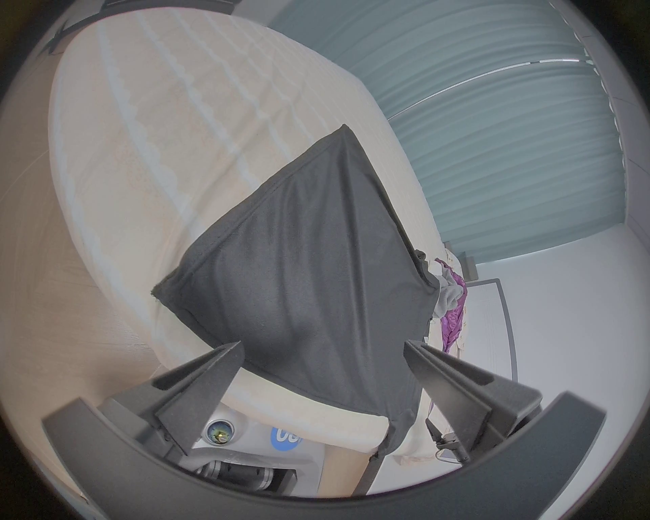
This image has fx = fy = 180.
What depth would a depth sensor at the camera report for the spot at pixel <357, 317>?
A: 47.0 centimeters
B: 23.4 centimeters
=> B
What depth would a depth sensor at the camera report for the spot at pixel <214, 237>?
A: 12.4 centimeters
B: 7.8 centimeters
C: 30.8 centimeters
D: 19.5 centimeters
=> A
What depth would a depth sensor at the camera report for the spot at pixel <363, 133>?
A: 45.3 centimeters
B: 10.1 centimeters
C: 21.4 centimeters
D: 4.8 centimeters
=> A
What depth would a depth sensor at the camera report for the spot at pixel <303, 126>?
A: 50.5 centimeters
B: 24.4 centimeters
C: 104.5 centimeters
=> B
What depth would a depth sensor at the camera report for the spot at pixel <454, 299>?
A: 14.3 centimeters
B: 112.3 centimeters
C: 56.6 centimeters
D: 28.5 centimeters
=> C
